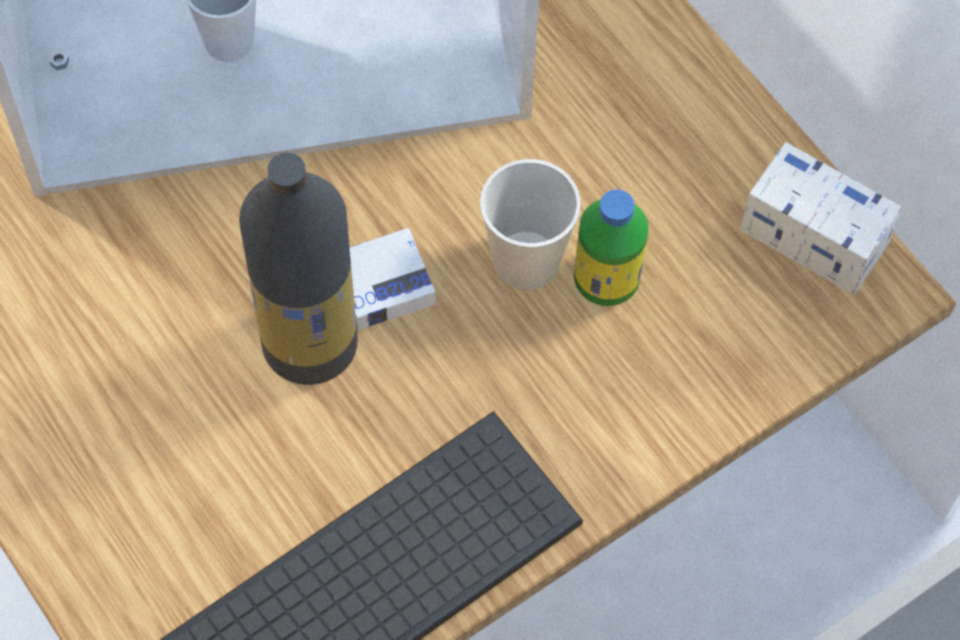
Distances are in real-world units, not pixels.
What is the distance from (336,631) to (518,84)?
1.811 feet

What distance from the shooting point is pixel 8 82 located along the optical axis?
1.84 metres

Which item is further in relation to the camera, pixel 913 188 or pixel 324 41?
pixel 913 188

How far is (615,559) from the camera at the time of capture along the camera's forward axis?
277.1cm

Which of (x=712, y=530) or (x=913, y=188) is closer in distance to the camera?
(x=913, y=188)

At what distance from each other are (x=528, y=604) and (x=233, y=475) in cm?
92.4

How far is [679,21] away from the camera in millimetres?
2111

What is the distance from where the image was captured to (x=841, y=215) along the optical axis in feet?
6.35

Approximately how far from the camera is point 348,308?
1.85m

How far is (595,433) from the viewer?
1.91 m

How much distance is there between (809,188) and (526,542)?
418 millimetres

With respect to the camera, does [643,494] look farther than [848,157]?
No

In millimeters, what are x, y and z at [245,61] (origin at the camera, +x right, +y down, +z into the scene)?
(-227, -250, 2070)

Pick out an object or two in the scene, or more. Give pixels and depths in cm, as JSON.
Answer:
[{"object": "cup", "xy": [529, 217], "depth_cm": 198.0}, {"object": "bottle", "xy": [300, 272], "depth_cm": 173.6}]

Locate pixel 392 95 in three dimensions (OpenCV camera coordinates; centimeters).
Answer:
(-8.4, -21.6, 205.5)

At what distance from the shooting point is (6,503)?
1878 millimetres

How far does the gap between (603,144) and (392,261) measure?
0.25 metres

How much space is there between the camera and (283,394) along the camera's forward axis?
1.93 meters
